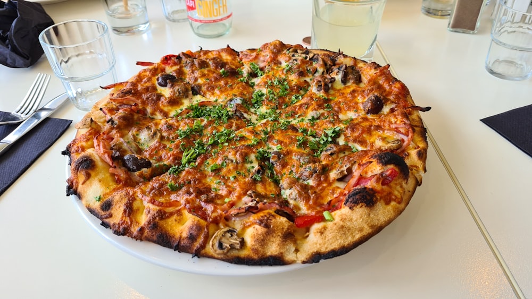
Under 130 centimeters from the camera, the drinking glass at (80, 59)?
Yes

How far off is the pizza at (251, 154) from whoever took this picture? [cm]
The pizza at (251, 154) sits about 44.5 centimeters away.

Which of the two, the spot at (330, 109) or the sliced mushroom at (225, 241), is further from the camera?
The spot at (330, 109) is deeper.

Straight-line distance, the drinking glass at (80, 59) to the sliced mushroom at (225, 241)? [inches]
About 13.3 inches.

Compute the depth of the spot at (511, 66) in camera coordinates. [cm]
Around 61.0 centimeters.

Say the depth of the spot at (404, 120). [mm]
I'd estimate 452 millimeters.

